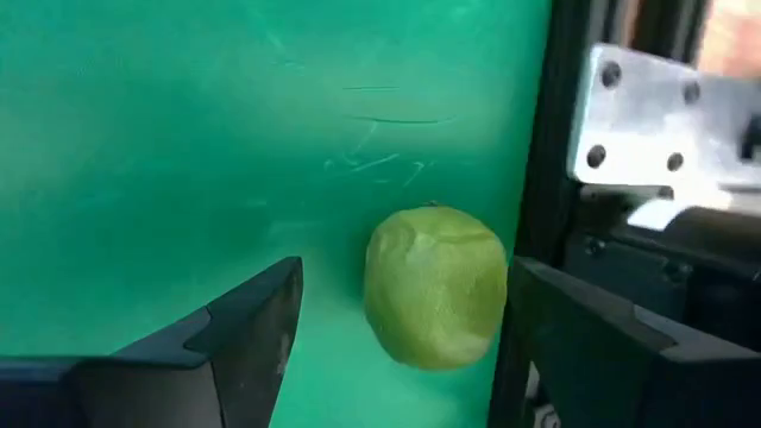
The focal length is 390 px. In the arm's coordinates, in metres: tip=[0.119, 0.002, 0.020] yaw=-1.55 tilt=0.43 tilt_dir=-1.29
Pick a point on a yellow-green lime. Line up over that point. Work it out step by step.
Yellow-green lime: pixel (434, 285)
Spot straight below the gripper: (406, 272)
Error right in the picture ≈ 0.006 m
Error up in the picture ≈ -0.003 m
Picture right, in the arm's axes = (cos(yaw), sin(yaw)) = (cos(-1.55), sin(-1.55)) = (0.021, -1.000)
Picture up, in the arm's axes = (-sin(yaw), cos(yaw)) = (1.000, 0.021)
Move = error right × picture right + error up × picture up = 0.006 × (0.021, -1.000) + (-0.003) × (1.000, 0.021) = (-0.003, -0.006) m
Goal = tip + move = (0.119, 0.002) + (-0.003, -0.006) = (0.116, -0.004) m
Distance to move = √((-0.003)² + (-0.006)²) = 0.007 m
Lined up before moving (within 0.02 m)? 0.007 < 0.02, so yes
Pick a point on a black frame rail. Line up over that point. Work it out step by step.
Black frame rail: pixel (559, 178)
Spot straight below the gripper: (406, 272)
Error right in the picture ≈ 0.087 m
Error up in the picture ≈ 0.018 m
Picture right, in the arm's axes = (cos(yaw), sin(yaw)) = (cos(-1.55), sin(-1.55)) = (0.021, -1.000)
Picture up, in the arm's axes = (-sin(yaw), cos(yaw)) = (1.000, 0.021)
Move = error right × picture right + error up × picture up = 0.087 × (0.021, -1.000) + 0.018 × (1.000, 0.021) = (0.020, -0.087) m
Goal = tip + move = (0.119, 0.002) + (0.020, -0.087) = (0.139, -0.085) m
Distance to move = √(0.020² + (-0.087)²) = 0.089 m
Lined up before moving (within 0.02 m)? 0.089 ≥ 0.02, so no
